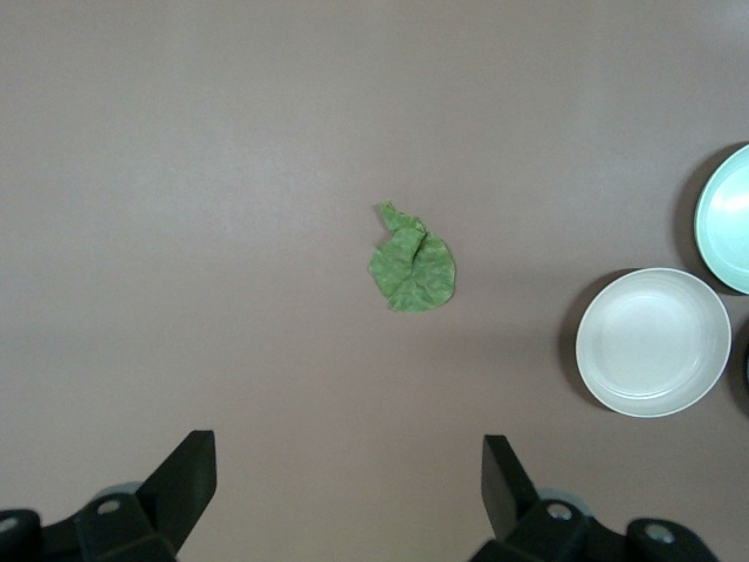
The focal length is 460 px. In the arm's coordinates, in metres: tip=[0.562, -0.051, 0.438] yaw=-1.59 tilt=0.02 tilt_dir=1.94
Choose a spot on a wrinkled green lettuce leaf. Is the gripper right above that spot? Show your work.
Wrinkled green lettuce leaf: at (412, 268)
Where the gripper would land: (378, 300)
Error right in the picture ≈ 0.045 m
Error up in the picture ≈ 0.042 m
Picture right, in the arm's axes = (cos(yaw), sin(yaw)) = (cos(-1.59), sin(-1.59)) = (-0.019, -1.000)
Picture up, in the arm's axes = (-sin(yaw), cos(yaw)) = (1.000, -0.019)
Move = error right × picture right + error up × picture up = 0.045 × (-0.019, -1.000) + 0.042 × (1.000, -0.019) = (0.041, -0.046) m
New position = tip + move = (0.562, -0.051) + (0.041, -0.046) = (0.603, -0.097) m
Length of the move = √(0.041² + (-0.046)²) = 0.062 m
Lined up (within 0.02 m)? 0.062 ≥ 0.02, so no
